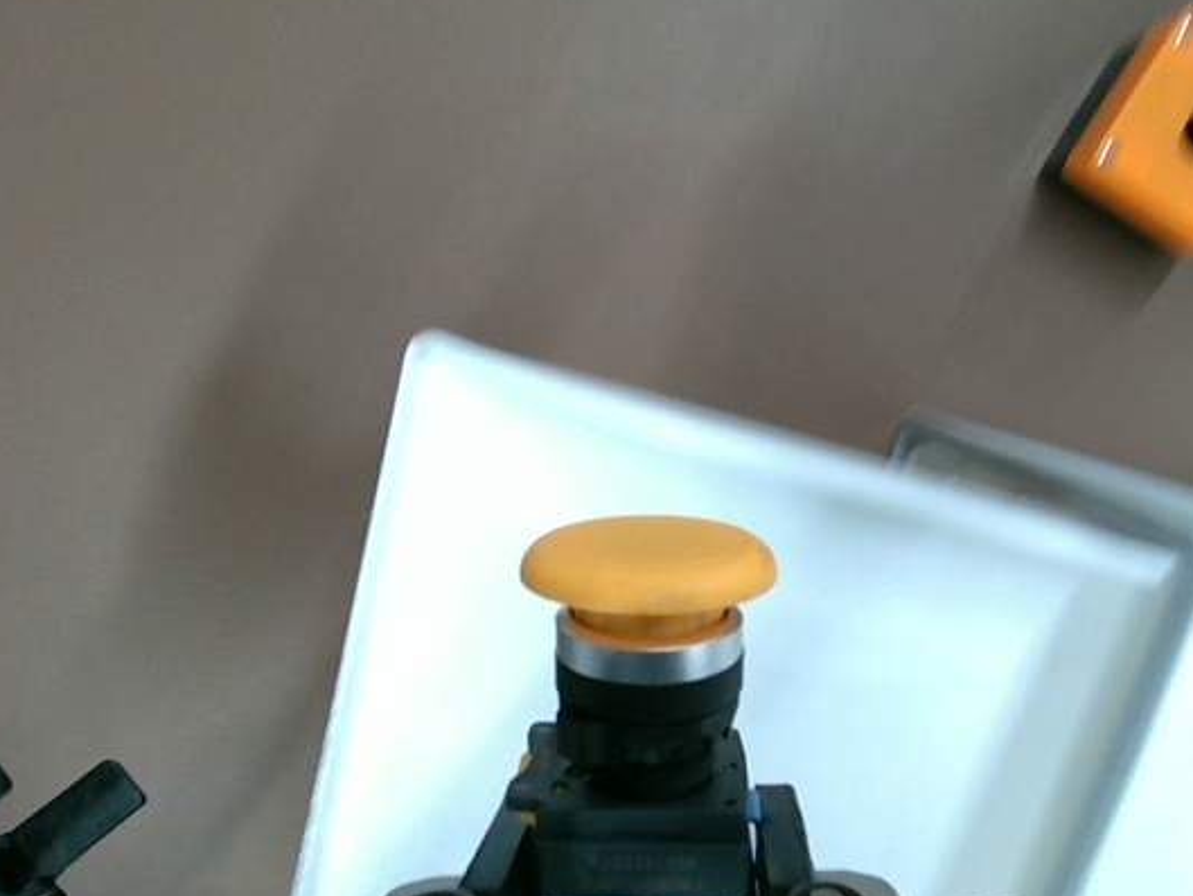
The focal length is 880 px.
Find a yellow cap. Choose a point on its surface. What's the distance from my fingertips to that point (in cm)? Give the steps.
Where the fingertips would meet: pixel (649, 831), depth ≈ 16.4 cm
Yellow cap: pixel (634, 576), depth ≈ 12.9 cm
Ahead = object depth - fingertip depth = 12.9 - 16.4 = -3.5 cm
Right of the fingertips ≈ 0.0 cm
Down from the fingertips ≈ -5.0 cm
Distance = √(ahead² + right² + down²) = √((-3.5)² + 0.0² + (-5.0)²) = 6.1 cm
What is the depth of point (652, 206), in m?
0.452
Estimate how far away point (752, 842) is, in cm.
14.4
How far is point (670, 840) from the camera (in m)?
0.133
